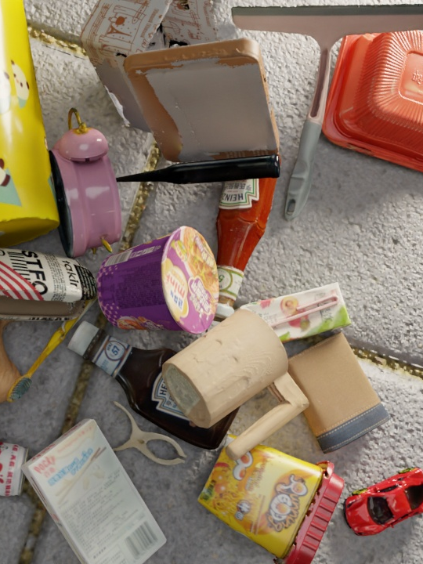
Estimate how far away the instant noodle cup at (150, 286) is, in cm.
76.2
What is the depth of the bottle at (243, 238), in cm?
81.5
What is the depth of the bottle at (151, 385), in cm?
78.5
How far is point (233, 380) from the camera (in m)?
0.693
